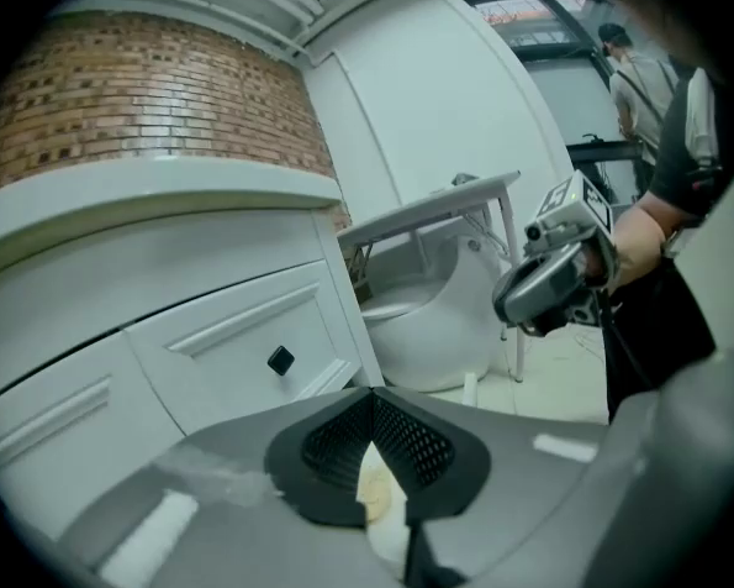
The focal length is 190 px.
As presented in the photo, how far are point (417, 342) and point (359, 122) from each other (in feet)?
4.29

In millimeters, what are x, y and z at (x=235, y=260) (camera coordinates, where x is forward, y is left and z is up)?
(191, 156, 40)

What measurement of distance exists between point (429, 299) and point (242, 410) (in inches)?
23.17

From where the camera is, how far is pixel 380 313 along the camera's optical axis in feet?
2.25

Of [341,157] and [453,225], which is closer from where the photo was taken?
[453,225]

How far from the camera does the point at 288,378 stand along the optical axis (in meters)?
0.23

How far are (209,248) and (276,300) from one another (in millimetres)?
104

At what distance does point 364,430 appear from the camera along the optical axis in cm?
9.0

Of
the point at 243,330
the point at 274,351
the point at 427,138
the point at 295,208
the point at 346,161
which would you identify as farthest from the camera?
the point at 346,161

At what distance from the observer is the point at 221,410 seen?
149mm

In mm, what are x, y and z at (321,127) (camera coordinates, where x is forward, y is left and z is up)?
(1022, 314, 1167)

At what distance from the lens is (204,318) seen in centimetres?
15.4

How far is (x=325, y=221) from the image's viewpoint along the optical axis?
33.2 centimetres

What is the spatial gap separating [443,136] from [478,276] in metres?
0.84

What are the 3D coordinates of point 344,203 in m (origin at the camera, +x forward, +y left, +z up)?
(1.151, 0.145, 0.602)

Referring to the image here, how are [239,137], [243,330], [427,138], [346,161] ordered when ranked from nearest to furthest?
1. [243,330]
2. [239,137]
3. [427,138]
4. [346,161]

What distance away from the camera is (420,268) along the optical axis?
3.529 feet

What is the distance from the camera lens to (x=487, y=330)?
23.60 inches

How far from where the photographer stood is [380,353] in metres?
0.73

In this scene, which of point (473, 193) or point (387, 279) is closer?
point (473, 193)

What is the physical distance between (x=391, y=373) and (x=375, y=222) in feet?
1.95

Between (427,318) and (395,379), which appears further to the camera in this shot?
(395,379)

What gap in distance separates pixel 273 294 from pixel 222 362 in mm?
103
